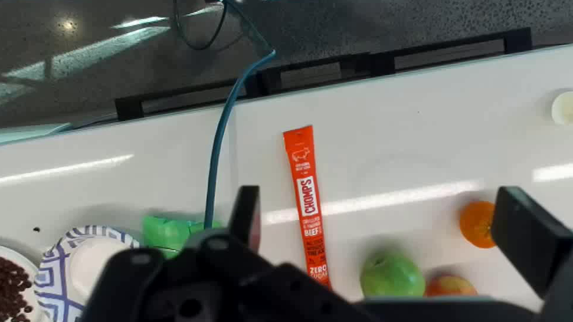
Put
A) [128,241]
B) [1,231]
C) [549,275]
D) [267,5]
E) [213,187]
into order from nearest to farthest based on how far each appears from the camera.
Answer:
[549,275] → [213,187] → [128,241] → [1,231] → [267,5]

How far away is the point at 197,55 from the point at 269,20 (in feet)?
0.791

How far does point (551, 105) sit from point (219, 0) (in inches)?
40.23

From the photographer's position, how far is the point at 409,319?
89 millimetres

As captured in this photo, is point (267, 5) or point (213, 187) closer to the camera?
point (213, 187)

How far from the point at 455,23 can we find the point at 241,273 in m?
1.379

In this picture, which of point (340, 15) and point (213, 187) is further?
point (340, 15)

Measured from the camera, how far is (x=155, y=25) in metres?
1.311

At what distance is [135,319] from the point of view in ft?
0.290

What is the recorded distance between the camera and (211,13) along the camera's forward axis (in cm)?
129.8

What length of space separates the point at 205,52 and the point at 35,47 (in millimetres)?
519

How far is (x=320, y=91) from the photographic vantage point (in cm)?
48.7

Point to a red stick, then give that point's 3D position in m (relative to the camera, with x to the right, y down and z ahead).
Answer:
(306, 199), at (0.023, 0.045, 0.501)

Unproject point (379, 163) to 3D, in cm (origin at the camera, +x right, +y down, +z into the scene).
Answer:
(10.8, 0.2, 50.1)

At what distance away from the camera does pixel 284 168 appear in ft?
1.663

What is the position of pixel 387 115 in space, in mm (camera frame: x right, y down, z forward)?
(115, -52, 489)

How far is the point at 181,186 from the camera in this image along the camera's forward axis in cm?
51.6

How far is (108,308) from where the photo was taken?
0.092 m
